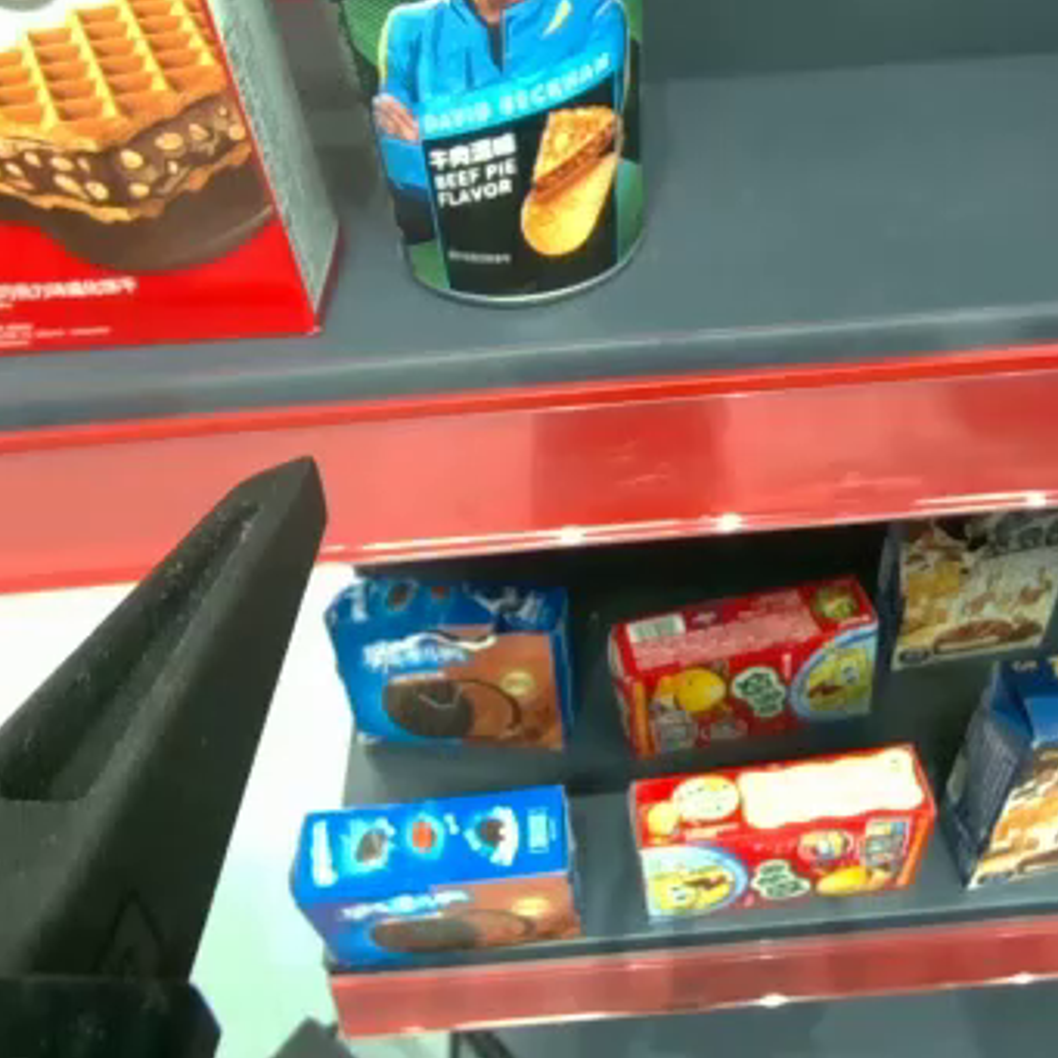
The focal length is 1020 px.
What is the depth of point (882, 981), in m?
0.574
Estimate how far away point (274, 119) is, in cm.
23.1
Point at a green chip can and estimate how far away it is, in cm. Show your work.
Position in the image: (513, 147)
Endpoints: (380, 147), (640, 147)
Apparent span = 640 − 380 = 260 px
True span ≈ 6.1 cm
Depth = focal length × true span / apparent span = 1020 × 6.1 / 260 = 23.9 cm
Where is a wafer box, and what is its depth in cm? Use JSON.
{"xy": [48, 147], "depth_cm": 21.4}
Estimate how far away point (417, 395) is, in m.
0.249
